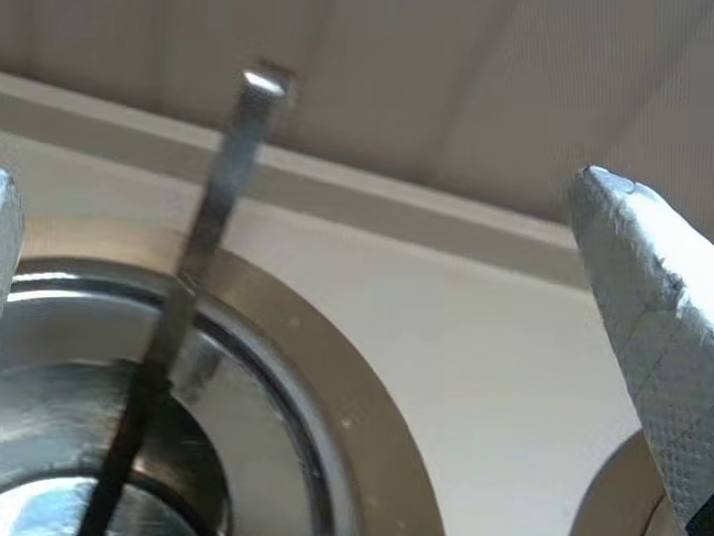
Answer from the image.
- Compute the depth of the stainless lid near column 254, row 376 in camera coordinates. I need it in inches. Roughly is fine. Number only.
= 13
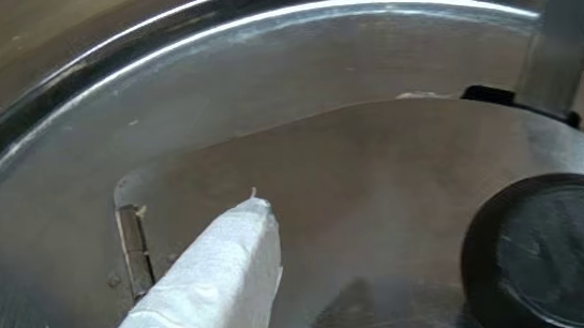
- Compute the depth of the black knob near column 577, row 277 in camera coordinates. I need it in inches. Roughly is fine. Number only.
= 4
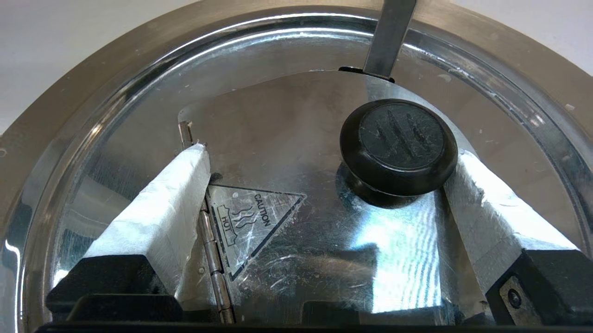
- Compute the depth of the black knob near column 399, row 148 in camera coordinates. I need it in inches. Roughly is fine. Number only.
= 3
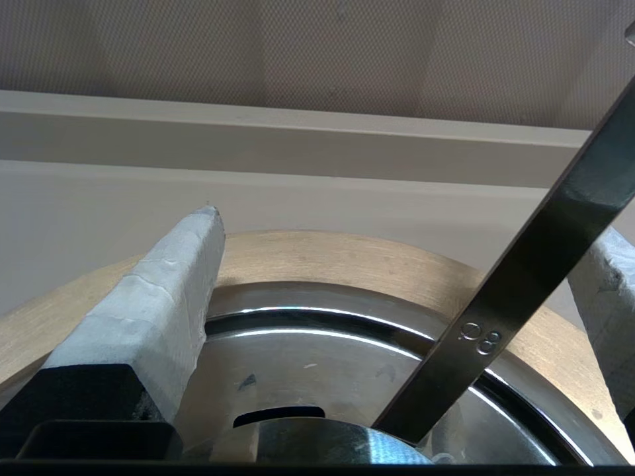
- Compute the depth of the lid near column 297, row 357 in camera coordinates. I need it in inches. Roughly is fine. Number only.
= 6
